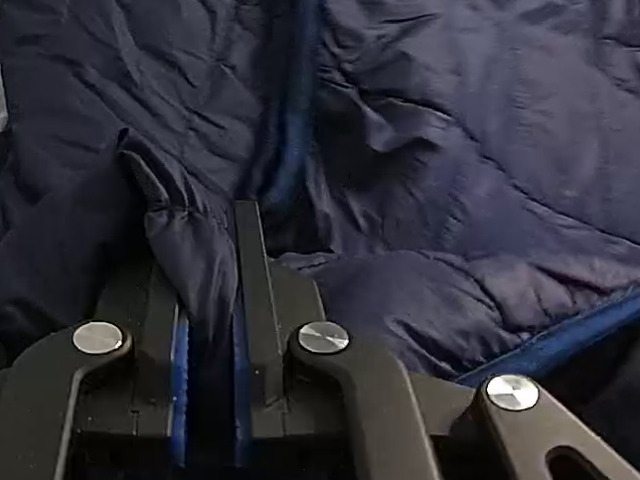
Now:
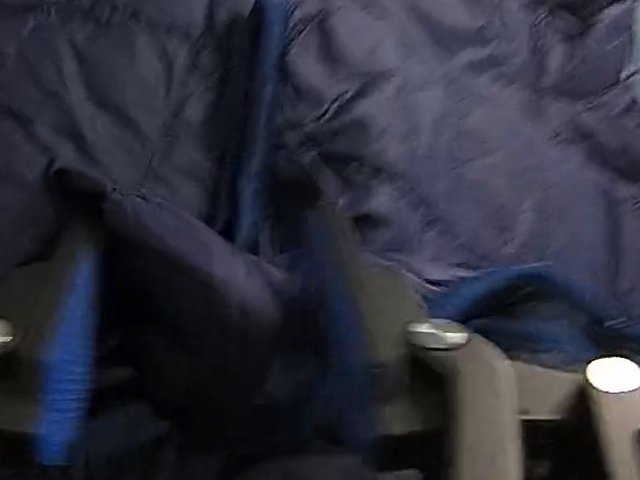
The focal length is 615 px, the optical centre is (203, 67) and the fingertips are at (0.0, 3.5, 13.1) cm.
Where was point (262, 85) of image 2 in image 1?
[303, 32]
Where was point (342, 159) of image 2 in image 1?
[382, 94]
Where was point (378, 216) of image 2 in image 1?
[430, 141]
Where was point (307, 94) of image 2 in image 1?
[347, 36]
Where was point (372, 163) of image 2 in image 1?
[414, 96]
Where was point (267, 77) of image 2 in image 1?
[308, 23]
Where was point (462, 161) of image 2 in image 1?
[518, 103]
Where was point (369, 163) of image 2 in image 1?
[411, 96]
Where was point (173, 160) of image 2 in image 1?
[219, 100]
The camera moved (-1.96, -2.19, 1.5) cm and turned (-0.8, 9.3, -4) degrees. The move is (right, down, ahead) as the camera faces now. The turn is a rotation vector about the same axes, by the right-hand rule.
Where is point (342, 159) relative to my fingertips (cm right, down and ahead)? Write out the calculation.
In image 1: (382, 94)
Lens distortion: small
Corrected for the turn = (382, 94) rotated by (0.8, -9.3, 4) degrees = (276, 93)
Shift in x = 276 - 342 = -66 px
Pixels from centre = 276 - 203 = 73 px
Depth = (focal length * move right - pixels from centre * move ahead) / shift = (615 * (-1.96) - 73 * 1.5) / (-66) = (-1205.4 - 109.5) / (-66) = -1314.9 / (-66) = 19.9 cm
Right of the camera = (x - centre x) * depth / focal length = (342 - 203) * 19.9 / 615 = 4.5 cm
Down from the camera = (y - centre y) * depth / focal length = (159 - 67) * 19.9 / 615 = 3.0 cm
Offset = (right, down, depth) - fingertips = (4.5, 3.0, 19.9) - (0.0, 3.5, 13.1) = (4.5, -0.5, 6.8) cm
Would the fingertips close on that exact spot? no
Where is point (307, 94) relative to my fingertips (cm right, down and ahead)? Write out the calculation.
In image 1: (347, 36)
Lens distortion: small
Corrected for the turn = (347, 36) rotated by (0.8, -9.3, 4) degrees = (247, 35)
Shift in x = 247 - 307 = -60 px
Pixels from centre = 247 - 203 = 44 px
Depth = (focal length * move right - pixels from centre * move ahead) / shift = (615 * (-1.96) - 44 * 1.5) / (-60) = (-1205.4 - 66) / (-60) = -1271.4 / (-60) = 21.2 cm
Right of the camera = (x - centre x) * depth / focal length = (307 - 203) * 21.2 / 615 = 3.6 cm
Down from the camera = (y - centre y) * depth / focal length = (94 - 67) * 21.2 / 615 = 0.9 cm
Offset = (right, down, depth) - fingertips = (3.6, 0.9, 21.2) - (0.0, 3.5, 13.1) = (3.6, -2.6, 8.1) cm
Would the fingertips close on that exact spot? no
